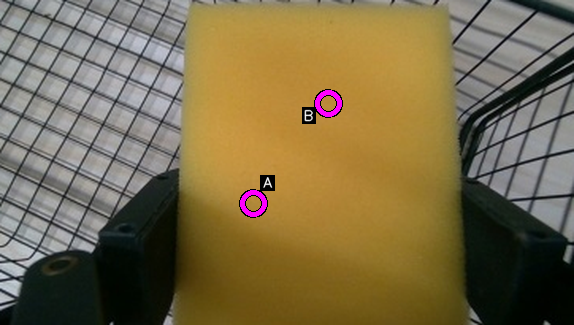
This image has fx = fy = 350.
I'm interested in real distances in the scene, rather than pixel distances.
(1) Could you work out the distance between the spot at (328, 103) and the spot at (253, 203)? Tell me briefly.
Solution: It comes to 0.029 m.
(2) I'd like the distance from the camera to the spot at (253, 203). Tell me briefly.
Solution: Somewhere near 0.078 m.
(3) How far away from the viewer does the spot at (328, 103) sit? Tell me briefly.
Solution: 0.081 m or so.
